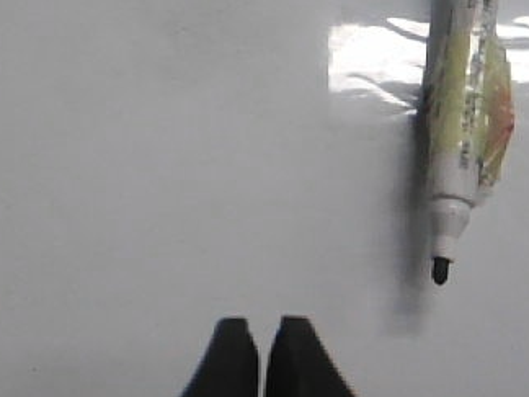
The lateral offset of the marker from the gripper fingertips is 67 millimeters to the right.
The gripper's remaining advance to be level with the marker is 146 millimeters.
